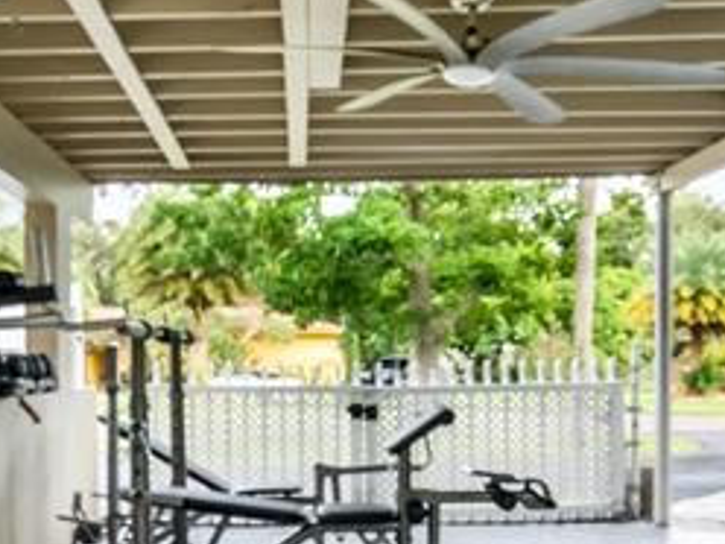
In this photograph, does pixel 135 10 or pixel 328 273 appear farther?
pixel 328 273

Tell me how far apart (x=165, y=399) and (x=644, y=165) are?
430cm

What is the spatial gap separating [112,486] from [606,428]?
524 cm

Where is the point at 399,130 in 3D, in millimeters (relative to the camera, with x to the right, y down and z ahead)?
(225, -867, 6881)

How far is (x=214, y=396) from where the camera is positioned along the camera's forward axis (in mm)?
8665

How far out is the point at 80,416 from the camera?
25.3 ft

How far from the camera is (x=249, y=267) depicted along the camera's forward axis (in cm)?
1379

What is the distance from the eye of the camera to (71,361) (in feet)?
25.3

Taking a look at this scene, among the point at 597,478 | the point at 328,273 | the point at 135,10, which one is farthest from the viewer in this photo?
the point at 328,273

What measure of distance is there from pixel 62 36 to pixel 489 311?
29.6 feet

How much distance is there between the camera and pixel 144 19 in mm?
4714

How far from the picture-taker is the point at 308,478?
859 cm

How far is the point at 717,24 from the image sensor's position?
5.03m

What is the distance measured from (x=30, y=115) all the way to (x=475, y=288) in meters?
7.69

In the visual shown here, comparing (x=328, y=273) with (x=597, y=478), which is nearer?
(x=597, y=478)

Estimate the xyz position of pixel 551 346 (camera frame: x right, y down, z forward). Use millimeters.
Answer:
(2902, 1205, 16377)

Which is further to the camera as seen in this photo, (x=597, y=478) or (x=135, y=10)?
(x=597, y=478)

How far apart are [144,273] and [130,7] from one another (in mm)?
13303

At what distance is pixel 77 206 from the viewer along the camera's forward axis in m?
8.32

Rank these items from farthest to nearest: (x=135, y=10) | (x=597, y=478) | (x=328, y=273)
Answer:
(x=328, y=273)
(x=597, y=478)
(x=135, y=10)

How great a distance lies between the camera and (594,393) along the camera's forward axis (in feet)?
27.9

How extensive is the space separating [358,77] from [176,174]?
292 centimetres

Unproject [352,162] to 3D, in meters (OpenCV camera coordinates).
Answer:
(-0.08, -0.79, 8.10)
